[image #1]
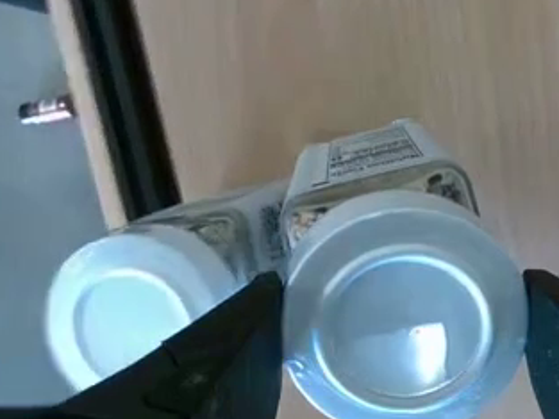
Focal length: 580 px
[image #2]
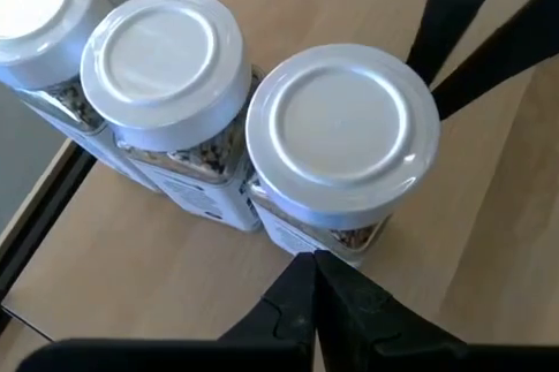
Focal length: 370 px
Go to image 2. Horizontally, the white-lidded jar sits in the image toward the left.
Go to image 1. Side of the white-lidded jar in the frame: right.
